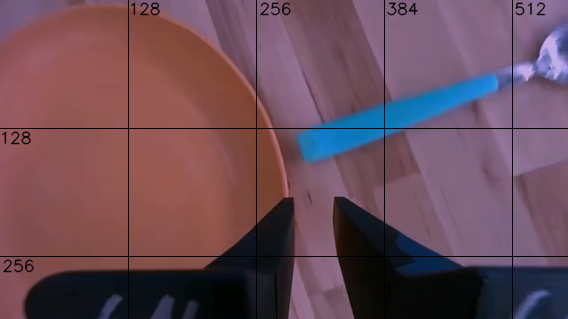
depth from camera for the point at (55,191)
8.3 inches

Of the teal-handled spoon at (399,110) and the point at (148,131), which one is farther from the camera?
The point at (148,131)

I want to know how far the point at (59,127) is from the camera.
8.2 inches

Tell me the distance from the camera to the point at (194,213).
7.6 inches

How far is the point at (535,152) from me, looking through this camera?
6.2 inches

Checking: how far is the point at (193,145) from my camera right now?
7.6 inches

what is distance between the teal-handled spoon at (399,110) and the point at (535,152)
3.1 inches

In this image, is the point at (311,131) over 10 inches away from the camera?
No

